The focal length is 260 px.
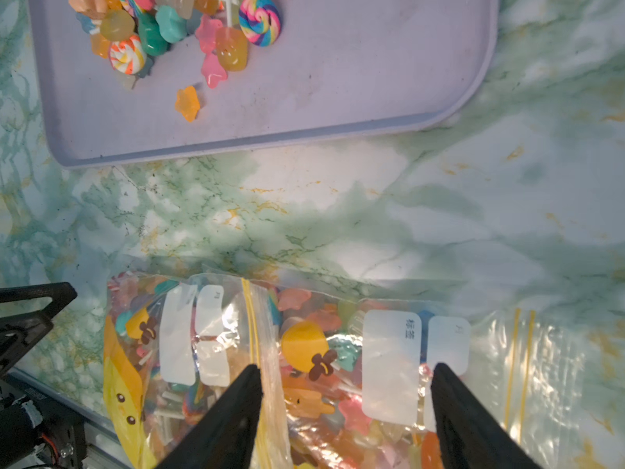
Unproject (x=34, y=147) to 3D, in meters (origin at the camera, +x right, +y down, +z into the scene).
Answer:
(-0.298, -0.089, 0.316)

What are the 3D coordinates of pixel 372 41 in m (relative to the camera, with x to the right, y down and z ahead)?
(0.033, -0.098, 0.138)

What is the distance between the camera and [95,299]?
300 millimetres

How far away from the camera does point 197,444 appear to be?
6.5 cm

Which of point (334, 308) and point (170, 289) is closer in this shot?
point (334, 308)

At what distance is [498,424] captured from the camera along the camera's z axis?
65 mm

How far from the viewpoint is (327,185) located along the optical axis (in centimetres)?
16.1

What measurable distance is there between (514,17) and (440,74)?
0.122 ft

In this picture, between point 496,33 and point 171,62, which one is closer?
point 496,33

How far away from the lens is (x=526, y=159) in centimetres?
11.4

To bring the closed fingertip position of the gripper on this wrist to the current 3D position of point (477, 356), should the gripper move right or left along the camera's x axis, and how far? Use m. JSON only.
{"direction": "right", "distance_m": 0.070}

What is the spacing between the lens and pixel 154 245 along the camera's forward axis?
242 millimetres

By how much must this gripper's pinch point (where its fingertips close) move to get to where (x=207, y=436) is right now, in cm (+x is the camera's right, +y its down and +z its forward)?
(-3.5, -0.4, -2.9)

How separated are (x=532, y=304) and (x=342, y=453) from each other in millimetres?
131

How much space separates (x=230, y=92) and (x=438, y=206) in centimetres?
15.5

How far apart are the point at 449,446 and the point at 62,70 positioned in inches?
15.58

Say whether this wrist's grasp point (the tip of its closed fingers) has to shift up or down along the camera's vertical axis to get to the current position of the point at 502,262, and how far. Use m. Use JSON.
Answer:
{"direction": "up", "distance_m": 0.036}

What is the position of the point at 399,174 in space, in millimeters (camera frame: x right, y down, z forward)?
(49, -31, 141)

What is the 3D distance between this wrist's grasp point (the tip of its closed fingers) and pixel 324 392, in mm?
66

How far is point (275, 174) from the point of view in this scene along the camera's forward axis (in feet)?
0.582

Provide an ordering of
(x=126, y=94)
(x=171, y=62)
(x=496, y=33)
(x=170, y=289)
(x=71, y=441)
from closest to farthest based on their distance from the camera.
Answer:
(x=496, y=33)
(x=170, y=289)
(x=171, y=62)
(x=126, y=94)
(x=71, y=441)

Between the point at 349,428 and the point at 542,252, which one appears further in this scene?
the point at 349,428

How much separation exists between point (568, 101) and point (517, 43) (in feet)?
0.111

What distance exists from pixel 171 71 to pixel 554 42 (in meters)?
0.240

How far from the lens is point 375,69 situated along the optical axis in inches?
5.47

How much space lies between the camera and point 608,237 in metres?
0.103

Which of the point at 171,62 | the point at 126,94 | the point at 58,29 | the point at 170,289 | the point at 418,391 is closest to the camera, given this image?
the point at 418,391
